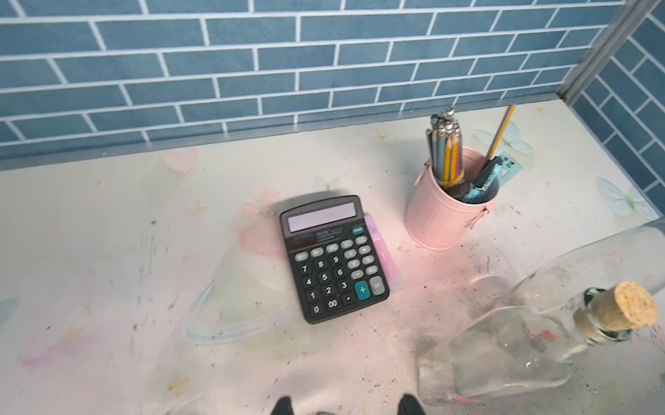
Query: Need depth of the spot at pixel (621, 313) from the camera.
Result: 16.3 cm
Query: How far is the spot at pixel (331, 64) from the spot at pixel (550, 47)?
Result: 44.5 cm
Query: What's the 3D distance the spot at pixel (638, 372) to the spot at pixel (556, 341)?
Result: 37.5 cm
